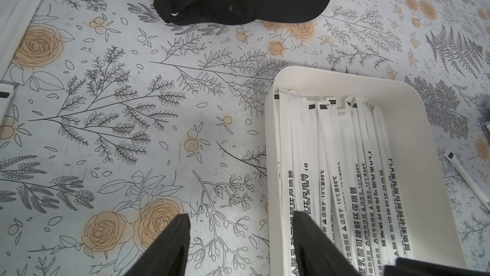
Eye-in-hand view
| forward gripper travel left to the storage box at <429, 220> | 6.1cm |
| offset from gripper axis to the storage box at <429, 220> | 20.2cm to the right, 8.9cm down |
